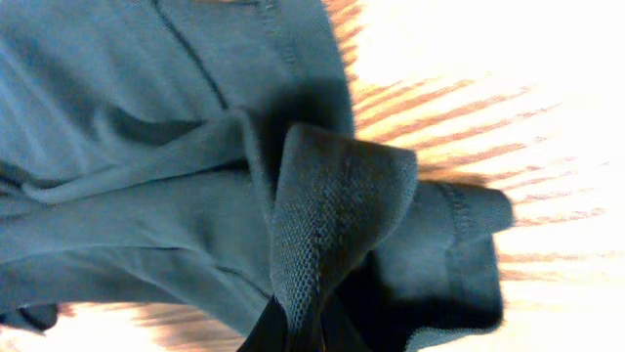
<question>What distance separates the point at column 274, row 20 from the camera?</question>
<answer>roughly 0.103m</answer>
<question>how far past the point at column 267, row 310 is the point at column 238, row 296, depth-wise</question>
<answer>roughly 0.097m</answer>
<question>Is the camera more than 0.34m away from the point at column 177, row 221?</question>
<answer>nope</answer>
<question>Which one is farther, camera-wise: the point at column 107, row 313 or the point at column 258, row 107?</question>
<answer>the point at column 107, row 313</answer>
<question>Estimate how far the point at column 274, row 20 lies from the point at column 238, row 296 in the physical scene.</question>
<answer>roughly 0.134m</answer>
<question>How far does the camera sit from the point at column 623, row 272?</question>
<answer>roughly 0.109m</answer>
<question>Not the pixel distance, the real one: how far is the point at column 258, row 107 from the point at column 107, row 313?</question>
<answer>roughly 0.295m</answer>
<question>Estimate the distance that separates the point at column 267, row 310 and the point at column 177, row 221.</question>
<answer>roughly 0.093m</answer>
